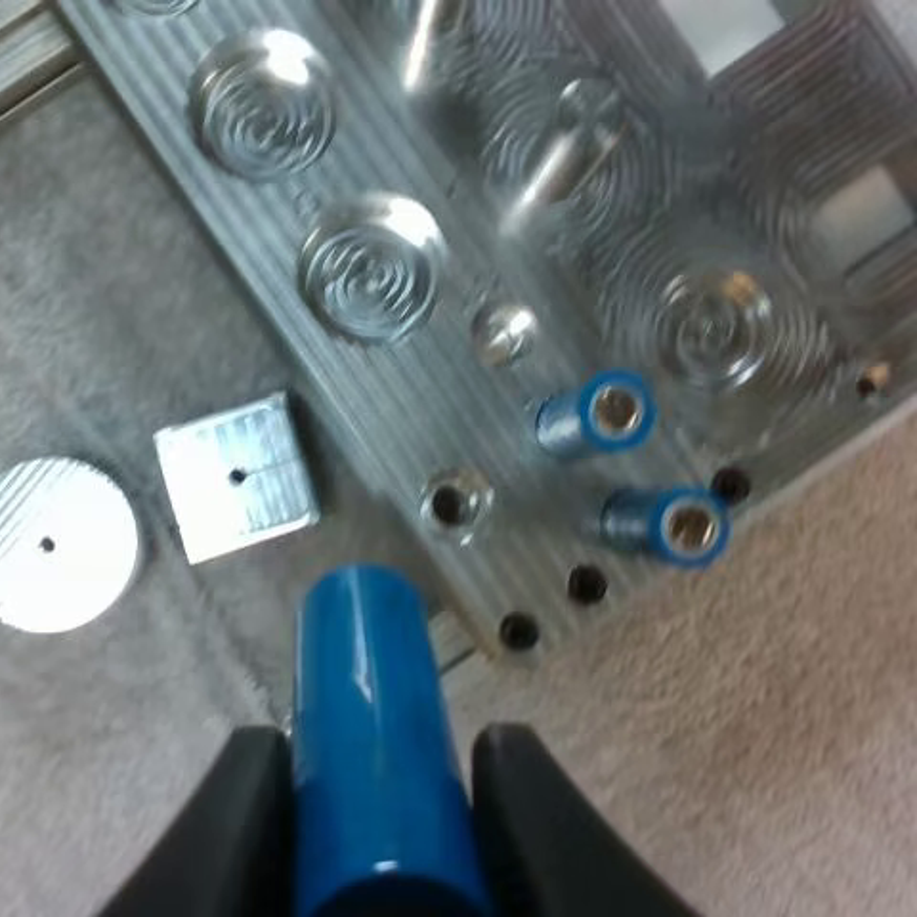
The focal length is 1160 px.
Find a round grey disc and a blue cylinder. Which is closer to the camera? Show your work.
Round grey disc: at (48, 533), depth: about 33.9 cm
Blue cylinder: at (384, 812), depth: about 9.3 cm
Comparison: 9.3 < 33.9
Closer to the camera: blue cylinder
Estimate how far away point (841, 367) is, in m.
0.315
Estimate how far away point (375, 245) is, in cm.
31.6
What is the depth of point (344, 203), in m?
0.314
